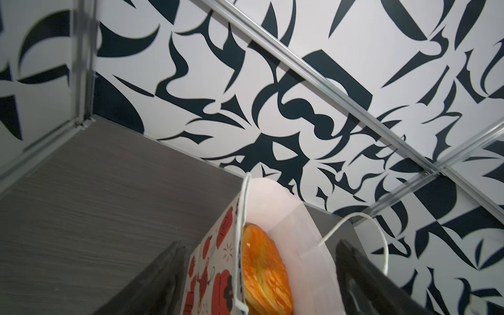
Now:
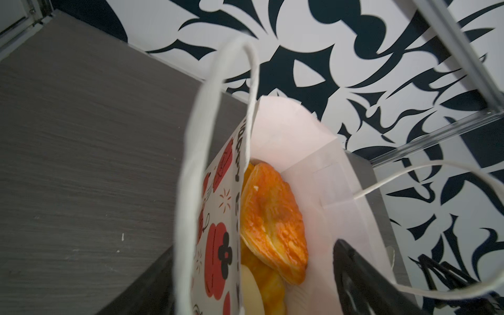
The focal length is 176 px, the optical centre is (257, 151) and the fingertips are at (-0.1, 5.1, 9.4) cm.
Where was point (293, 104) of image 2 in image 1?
[270, 182]
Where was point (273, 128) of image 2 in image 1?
[258, 198]
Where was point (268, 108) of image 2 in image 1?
[254, 185]
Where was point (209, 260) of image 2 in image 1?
[216, 303]
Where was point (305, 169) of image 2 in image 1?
[284, 228]
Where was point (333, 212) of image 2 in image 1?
[307, 260]
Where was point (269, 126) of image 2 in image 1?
[255, 196]
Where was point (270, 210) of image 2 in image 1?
[260, 262]
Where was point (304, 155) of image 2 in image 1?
[282, 217]
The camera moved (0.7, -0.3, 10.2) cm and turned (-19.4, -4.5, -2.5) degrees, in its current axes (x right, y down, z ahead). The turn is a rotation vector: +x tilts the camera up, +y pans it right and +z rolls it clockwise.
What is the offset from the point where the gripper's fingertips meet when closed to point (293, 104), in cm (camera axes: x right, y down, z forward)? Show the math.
In image 1: (270, 182)
Lens distortion: small, but non-square pixels can throw off triangulation
Depth by eye ≈ 18.0 cm
Right of the camera ≈ 3.6 cm
Down from the camera ≈ -4.4 cm
From the fingertips = (right, down, depth) - fingertips = (3.6, -4.4, 18.0) - (-0.1, 5.1, 9.4) = (3.7, -9.5, 8.6) cm
Between the fingers? no
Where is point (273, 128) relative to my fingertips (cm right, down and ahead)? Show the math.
In image 1: (258, 198)
Lens distortion: small, but non-square pixels can throw off triangulation
Depth by eye ≈ 20.9 cm
Right of the camera ≈ 1.9 cm
Down from the camera ≈ -2.5 cm
From the fingertips = (right, down, depth) - fingertips = (1.9, -2.5, 20.9) - (-0.1, 5.1, 9.4) = (2.0, -7.6, 11.5) cm
Between the fingers? no
